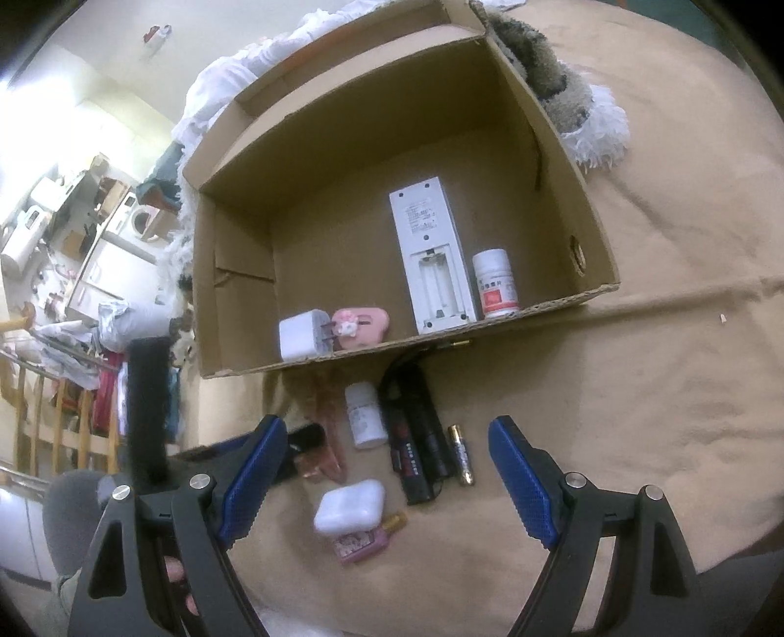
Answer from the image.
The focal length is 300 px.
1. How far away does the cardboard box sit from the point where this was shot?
9.1 in
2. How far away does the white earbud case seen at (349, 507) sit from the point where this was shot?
7.2 in
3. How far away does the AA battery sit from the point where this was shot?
7.3 in
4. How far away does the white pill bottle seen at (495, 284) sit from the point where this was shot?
7.6 in
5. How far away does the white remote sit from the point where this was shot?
8.5 in
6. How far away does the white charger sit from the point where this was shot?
10.1 in
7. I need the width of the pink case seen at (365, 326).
1.3 in
